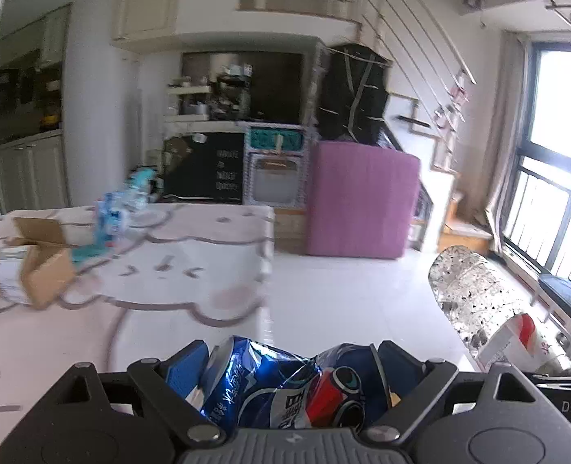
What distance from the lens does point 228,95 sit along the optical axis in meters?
1.964

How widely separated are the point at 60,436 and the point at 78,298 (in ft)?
1.081

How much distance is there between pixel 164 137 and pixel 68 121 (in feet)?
2.660

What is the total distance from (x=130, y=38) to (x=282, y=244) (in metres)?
1.859

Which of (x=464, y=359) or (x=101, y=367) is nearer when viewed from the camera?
(x=101, y=367)

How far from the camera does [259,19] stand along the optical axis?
1.569m

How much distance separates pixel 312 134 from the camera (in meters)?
1.909

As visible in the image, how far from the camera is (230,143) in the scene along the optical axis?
1992 millimetres

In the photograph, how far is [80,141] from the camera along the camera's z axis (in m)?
1.816

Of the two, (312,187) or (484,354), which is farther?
(312,187)

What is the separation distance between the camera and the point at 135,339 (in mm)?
257

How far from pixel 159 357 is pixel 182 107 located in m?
2.053

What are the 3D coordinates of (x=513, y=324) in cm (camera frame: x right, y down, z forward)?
(16.7, 6.1, 16.9)

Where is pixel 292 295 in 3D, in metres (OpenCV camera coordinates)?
(0.034, 0.340, 1.606)

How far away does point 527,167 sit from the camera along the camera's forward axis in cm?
204.2

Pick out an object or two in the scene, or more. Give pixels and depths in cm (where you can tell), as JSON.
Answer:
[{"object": "purple covered block", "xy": [359, 201], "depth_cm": 189.5}, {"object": "crushed blue soda can", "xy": [282, 388]}, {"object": "open cardboard box", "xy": [44, 258], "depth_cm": 29.3}]

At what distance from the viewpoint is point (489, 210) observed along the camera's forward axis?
2.309 metres

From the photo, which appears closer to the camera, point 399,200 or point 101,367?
point 101,367
